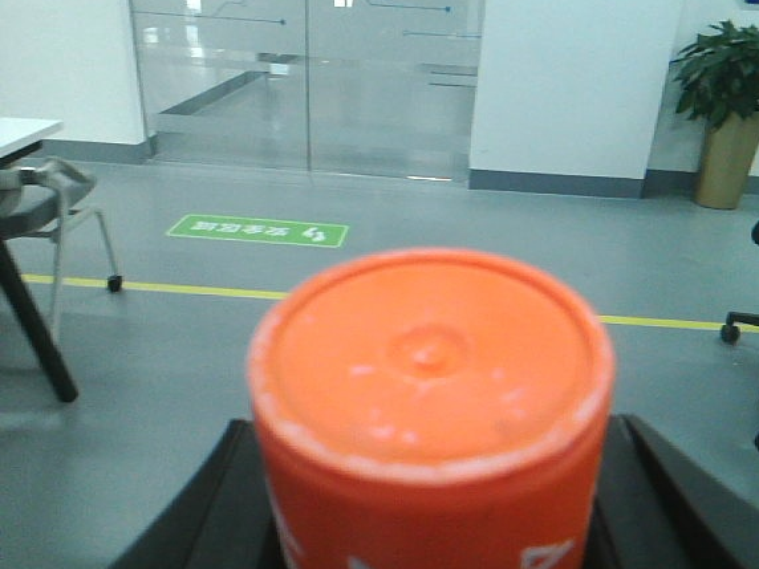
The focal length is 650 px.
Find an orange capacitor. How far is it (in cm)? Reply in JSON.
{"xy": [431, 423], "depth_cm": 7.4}
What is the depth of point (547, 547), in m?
0.07
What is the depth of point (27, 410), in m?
1.69
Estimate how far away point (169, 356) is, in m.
1.96
